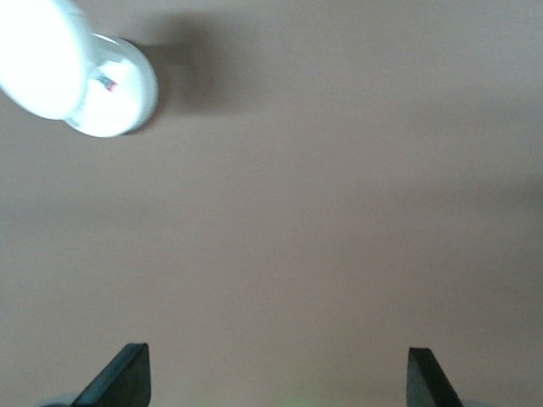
| the white round-based stand at <78, 77> distance to camera (centimeters) | 32 |
| vertical error from the gripper axis to the white round-based stand at <78, 77>, wrist view (centimeters; count down as positive) | -14 |
| the white round-based stand at <78, 77> lateral position vs fingertips (centimeters; use signs: + is right) | -16 |
